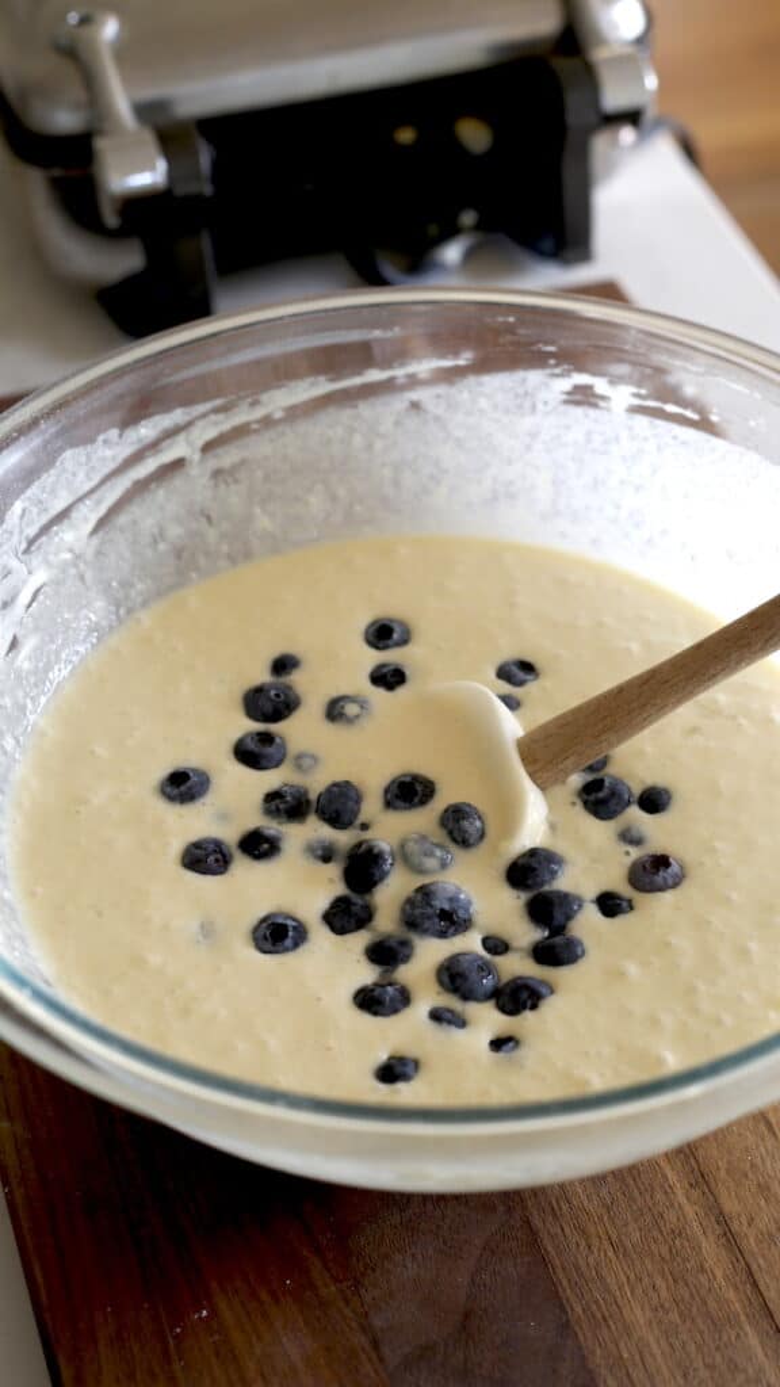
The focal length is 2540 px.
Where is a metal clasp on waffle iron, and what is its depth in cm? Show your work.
Location: (111, 115)
Edges: (84, 10), (117, 226)
Apparent size = sqrt((117 - 84)^2 + (226 - 10)^2) = 219 px
Real size ≈ 9.0 cm
Depth = focal length * real size / apparent size = 2540 * 9.0 / 219 = 104.4 cm
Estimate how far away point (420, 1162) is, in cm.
74.0
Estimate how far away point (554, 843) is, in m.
0.88
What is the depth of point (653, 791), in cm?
89.3
